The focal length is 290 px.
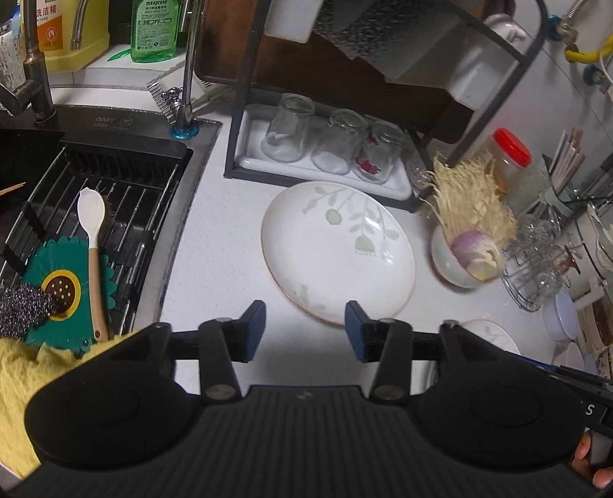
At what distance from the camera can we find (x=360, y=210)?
0.371 meters

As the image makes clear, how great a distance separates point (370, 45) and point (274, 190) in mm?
217

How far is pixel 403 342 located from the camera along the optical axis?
0.086m

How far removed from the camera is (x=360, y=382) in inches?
10.49

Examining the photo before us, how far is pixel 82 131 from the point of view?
1.082 feet

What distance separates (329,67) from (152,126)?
0.276 metres

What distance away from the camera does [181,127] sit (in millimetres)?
373

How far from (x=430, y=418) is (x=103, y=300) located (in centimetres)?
37.2

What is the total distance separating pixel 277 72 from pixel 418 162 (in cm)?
25.6

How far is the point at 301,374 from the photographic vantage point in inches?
10.05

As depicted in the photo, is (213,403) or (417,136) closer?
(213,403)

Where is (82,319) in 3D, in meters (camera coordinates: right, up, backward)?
(-0.280, -0.098, -0.267)

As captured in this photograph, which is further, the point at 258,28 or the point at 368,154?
the point at 368,154

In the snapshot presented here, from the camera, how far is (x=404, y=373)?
6.8 cm

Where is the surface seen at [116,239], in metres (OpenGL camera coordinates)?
(-0.270, 0.002, -0.345)

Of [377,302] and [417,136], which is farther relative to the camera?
[417,136]

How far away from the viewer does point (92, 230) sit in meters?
0.312

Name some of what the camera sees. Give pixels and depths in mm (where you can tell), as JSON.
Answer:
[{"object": "sink", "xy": [144, 220]}, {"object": "small bowl", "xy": [456, 268], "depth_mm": 320}, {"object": "black dish rack", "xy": [318, 169], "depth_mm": 414}]
